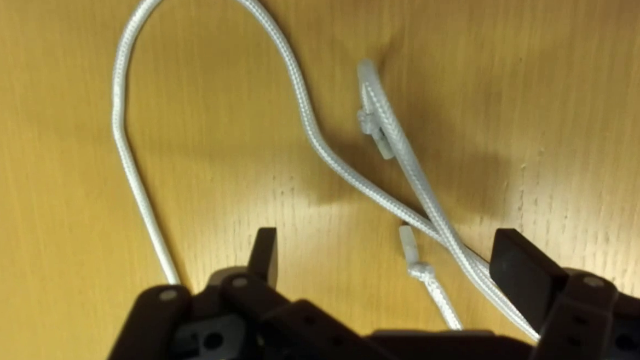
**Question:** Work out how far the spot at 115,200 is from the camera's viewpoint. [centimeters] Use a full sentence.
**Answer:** Along the camera's viewing axis, the spot at 115,200 is 23.5cm out.

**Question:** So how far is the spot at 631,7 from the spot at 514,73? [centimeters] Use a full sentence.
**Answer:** The distance of the spot at 631,7 from the spot at 514,73 is about 4.9cm.

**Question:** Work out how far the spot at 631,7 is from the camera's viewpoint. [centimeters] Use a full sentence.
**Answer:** The spot at 631,7 sits 17.0cm from the camera.

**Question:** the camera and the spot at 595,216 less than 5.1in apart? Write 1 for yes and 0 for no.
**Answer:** 0

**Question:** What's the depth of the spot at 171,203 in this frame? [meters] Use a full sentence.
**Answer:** From the lens, the spot at 171,203 is about 0.229m away.

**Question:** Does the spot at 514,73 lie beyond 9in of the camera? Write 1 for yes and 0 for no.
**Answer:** 0

